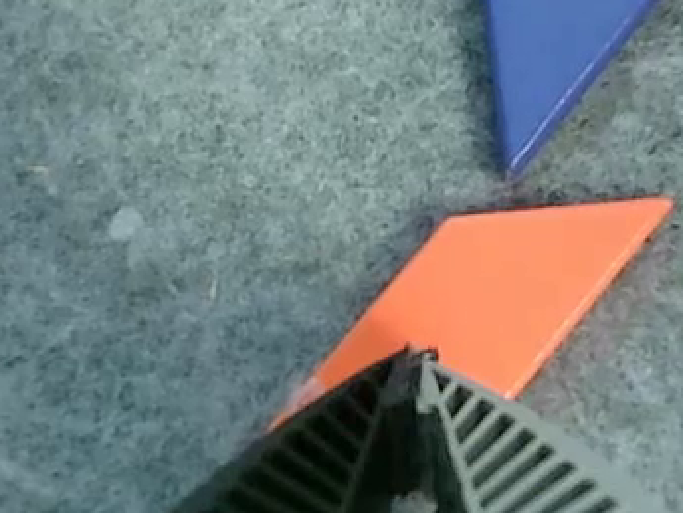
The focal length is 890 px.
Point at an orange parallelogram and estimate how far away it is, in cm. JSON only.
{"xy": [495, 290], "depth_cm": 13.1}
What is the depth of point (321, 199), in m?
0.146
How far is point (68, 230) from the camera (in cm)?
15.0
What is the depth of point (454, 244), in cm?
13.4
